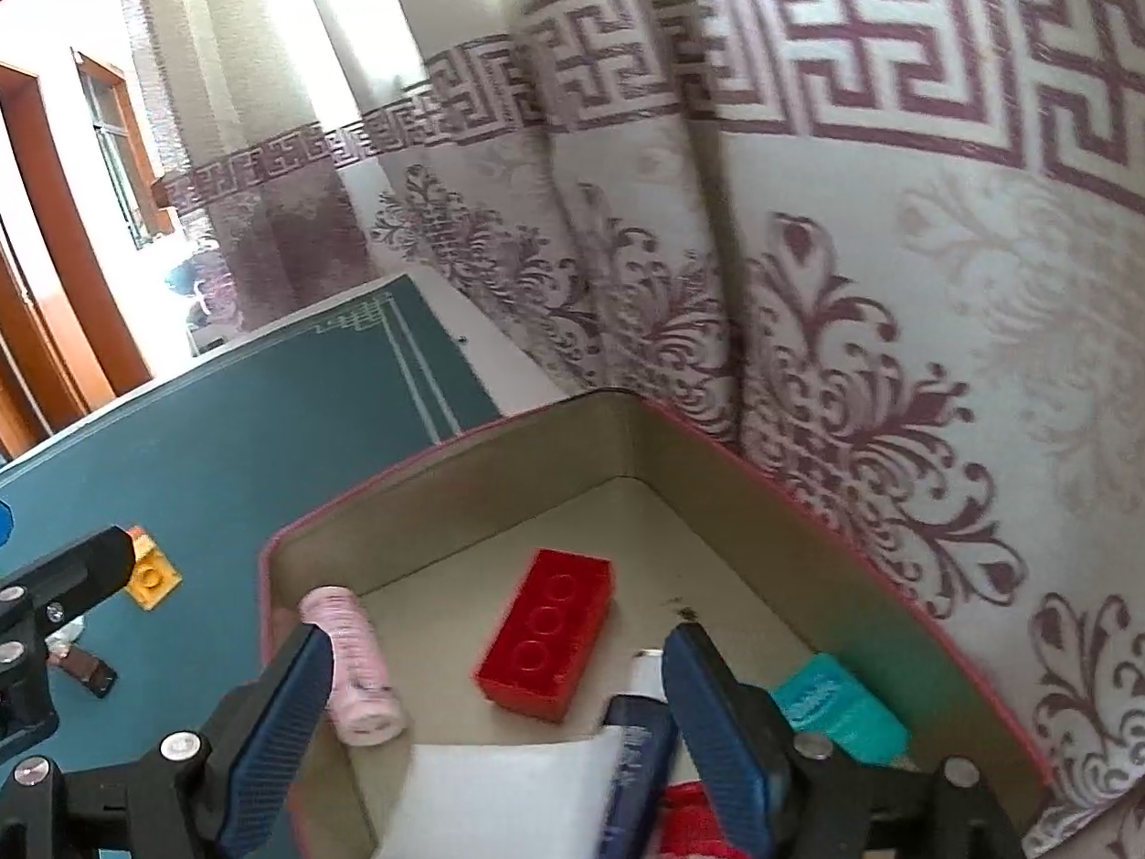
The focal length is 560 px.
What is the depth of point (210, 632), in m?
0.268
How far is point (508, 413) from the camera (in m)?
0.357
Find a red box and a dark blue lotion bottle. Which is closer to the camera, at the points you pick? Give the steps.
Red box: pixel (530, 671), depth ≈ 18.9 cm
Dark blue lotion bottle: pixel (646, 754), depth ≈ 15.6 cm
Comparison: 15.6 < 18.9
Closer to the camera: dark blue lotion bottle
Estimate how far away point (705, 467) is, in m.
0.215
